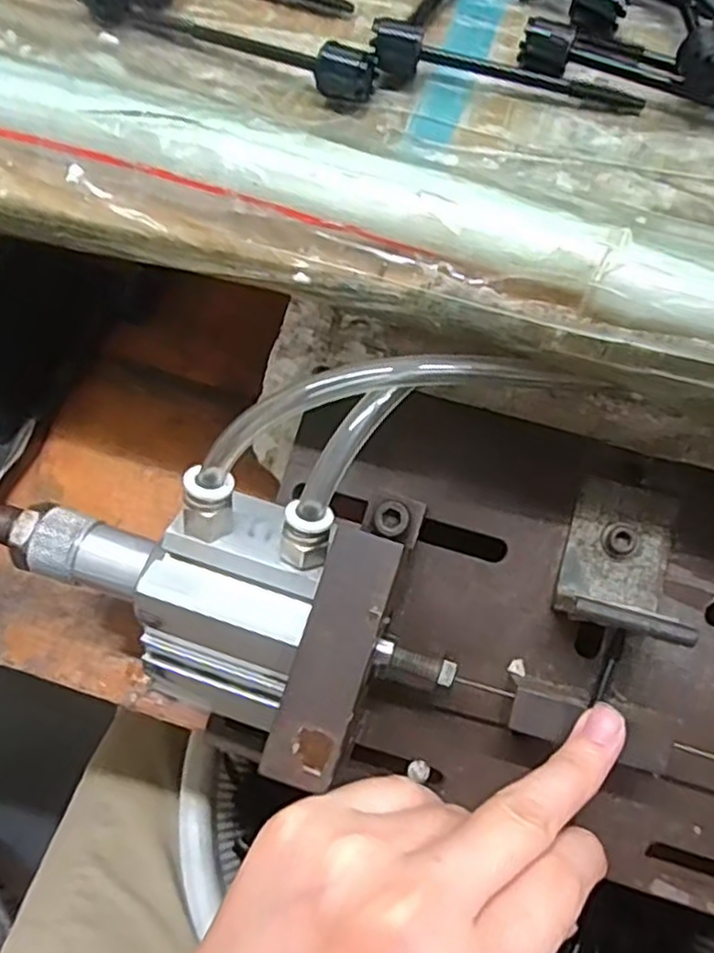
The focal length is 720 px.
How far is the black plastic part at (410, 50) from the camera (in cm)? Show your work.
Endpoints: (372, 45), (640, 111)
Real size ≈ 8.7 cm
Size in the image = √((640 - 372)² + (111 - 45)²) = 276 px
Distance = focal length × real size / size in the image = 720 × 8.7 / 276 = 22.7 cm
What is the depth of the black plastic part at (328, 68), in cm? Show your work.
Endpoints: (132, 12), (374, 86)
Real size ≈ 8.1 cm
Size in the image = √((374 - 132)² + (86 - 12)²) = 253 px
Distance = focal length × real size / size in the image = 720 × 8.1 / 253 = 23.1 cm
